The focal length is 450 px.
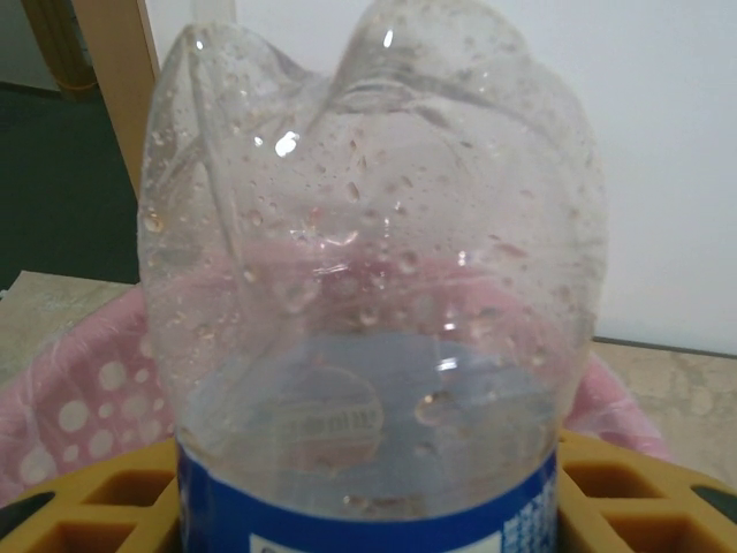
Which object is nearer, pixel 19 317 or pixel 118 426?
pixel 118 426

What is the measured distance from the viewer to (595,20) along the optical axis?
289mm

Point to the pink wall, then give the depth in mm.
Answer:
(69, 403), 175 mm

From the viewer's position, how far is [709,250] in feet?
1.41

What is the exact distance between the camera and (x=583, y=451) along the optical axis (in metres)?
0.07

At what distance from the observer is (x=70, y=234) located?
147.6cm

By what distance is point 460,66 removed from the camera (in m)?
0.32

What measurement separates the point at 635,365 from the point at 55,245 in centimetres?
161.6

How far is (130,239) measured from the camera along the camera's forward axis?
58.70 inches

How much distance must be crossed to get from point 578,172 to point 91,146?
1.92 metres

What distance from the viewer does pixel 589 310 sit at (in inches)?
19.67

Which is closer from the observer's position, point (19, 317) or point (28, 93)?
point (19, 317)

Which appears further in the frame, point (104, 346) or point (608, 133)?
point (608, 133)

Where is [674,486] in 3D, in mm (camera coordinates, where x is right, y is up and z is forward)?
(43, -29, 61)

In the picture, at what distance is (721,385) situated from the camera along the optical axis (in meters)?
0.52

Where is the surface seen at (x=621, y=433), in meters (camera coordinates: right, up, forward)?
(0.108, -0.067, 0.187)

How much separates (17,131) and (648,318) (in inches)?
86.91

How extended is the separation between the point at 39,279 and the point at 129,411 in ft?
1.24

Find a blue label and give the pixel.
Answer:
[369, 531]
